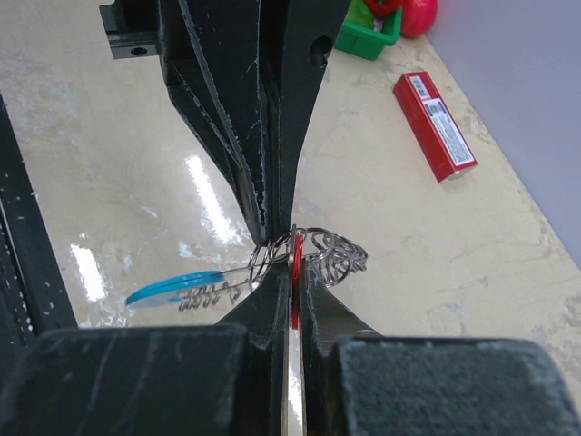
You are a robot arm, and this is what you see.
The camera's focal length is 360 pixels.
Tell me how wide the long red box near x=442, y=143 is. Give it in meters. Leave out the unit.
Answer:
0.062
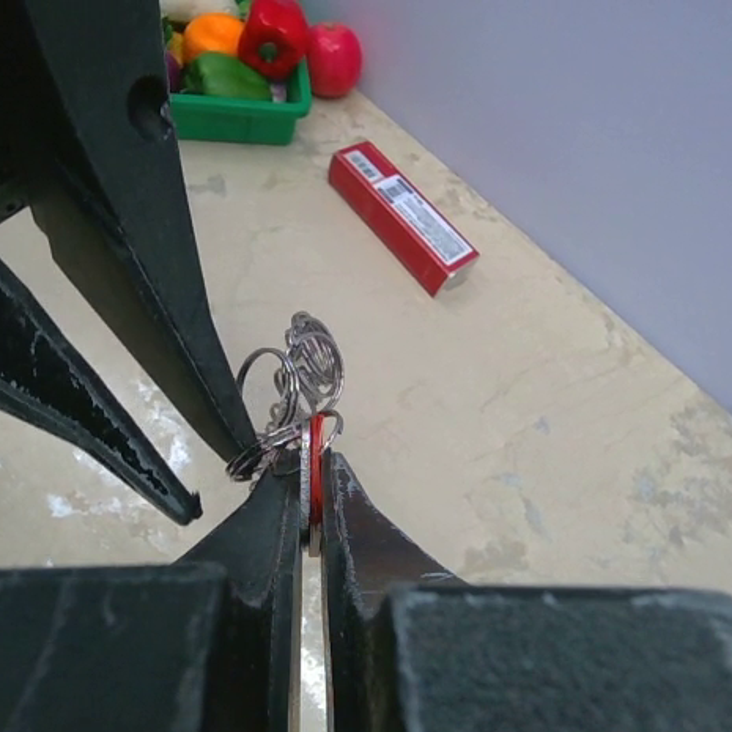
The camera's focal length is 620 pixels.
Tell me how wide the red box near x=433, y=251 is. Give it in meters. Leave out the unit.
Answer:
0.061
